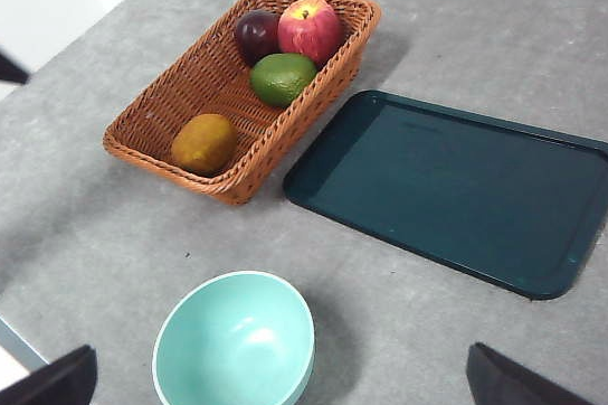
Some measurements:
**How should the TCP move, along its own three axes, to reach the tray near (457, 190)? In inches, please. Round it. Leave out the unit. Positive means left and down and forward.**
[-6, 2, 13]

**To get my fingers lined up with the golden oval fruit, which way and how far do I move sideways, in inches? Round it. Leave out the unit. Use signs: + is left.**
3

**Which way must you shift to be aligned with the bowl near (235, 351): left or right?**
left

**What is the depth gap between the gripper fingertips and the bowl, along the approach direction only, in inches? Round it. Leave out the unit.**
9

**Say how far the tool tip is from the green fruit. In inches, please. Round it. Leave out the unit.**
17

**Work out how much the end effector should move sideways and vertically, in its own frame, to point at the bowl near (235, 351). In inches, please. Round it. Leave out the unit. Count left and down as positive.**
[1, 6]

